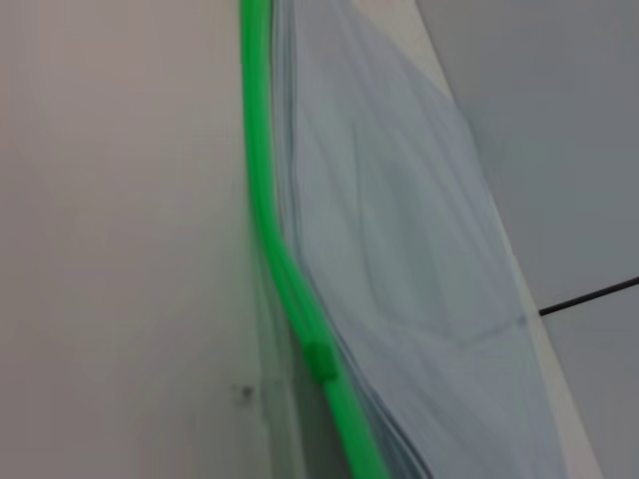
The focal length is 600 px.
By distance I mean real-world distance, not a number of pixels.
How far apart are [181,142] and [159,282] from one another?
55mm

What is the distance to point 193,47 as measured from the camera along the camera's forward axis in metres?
0.231

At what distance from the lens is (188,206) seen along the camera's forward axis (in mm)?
196

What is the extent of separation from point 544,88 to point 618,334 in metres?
0.178

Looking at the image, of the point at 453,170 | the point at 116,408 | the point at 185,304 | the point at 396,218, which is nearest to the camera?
the point at 116,408

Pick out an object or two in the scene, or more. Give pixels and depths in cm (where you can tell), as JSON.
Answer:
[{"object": "slider", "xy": [319, 359]}, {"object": "bag", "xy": [399, 249], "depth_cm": 30.0}, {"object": "zipper", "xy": [265, 200], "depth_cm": 22.7}]

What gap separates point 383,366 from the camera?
24.3 centimetres

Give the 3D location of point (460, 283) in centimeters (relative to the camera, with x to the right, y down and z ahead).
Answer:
(7.6, 2.4, 34.2)

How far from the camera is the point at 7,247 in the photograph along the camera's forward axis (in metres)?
0.144

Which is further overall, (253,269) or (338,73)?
(338,73)

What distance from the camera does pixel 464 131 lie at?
1.516 feet

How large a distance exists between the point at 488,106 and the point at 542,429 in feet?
0.781

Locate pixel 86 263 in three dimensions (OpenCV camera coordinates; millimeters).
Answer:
(-63, 6, 159)

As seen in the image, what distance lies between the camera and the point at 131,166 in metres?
0.183

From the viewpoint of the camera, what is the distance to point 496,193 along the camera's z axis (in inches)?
17.87

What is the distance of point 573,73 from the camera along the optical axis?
424mm

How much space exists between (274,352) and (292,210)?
0.206 ft

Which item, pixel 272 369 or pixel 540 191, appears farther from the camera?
pixel 540 191
